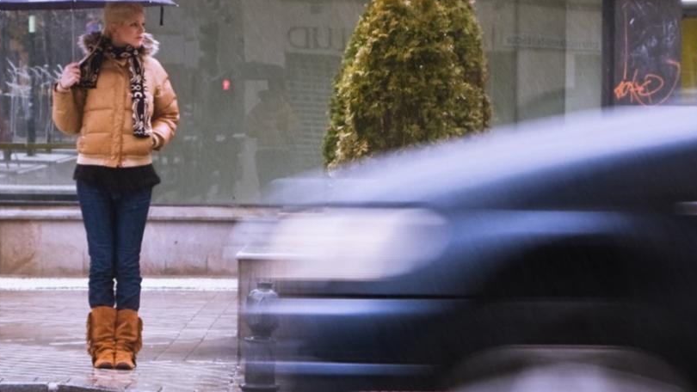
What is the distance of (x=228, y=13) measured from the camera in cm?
3621

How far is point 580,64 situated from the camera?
37216 millimetres

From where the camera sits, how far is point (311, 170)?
120ft

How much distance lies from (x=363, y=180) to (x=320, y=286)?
582mm

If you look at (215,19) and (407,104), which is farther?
(215,19)

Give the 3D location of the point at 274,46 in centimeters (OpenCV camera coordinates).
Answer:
(-74, -149, 3648)

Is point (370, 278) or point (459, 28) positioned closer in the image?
point (370, 278)

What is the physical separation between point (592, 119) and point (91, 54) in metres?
10.0

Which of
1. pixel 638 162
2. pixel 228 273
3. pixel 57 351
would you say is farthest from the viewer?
pixel 228 273

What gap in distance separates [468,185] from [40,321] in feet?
54.6

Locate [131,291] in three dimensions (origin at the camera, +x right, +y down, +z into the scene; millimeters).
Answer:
(-1267, 560, 21326)

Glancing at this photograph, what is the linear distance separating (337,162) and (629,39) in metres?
11.1

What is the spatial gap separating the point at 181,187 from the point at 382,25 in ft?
35.5

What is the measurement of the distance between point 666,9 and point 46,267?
22.0ft

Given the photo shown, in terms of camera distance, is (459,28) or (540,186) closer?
(540,186)

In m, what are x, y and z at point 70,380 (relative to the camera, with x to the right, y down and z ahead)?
(-1.52, 1.01, 19.98)

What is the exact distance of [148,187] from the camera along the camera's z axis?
2115 centimetres

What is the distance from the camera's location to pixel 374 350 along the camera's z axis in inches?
419

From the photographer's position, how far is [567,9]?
36.9 metres

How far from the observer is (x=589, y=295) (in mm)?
10410

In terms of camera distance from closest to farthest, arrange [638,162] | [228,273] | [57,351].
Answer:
[638,162] → [57,351] → [228,273]

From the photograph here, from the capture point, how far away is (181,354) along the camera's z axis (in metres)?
23.3

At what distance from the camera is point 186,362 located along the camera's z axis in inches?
890
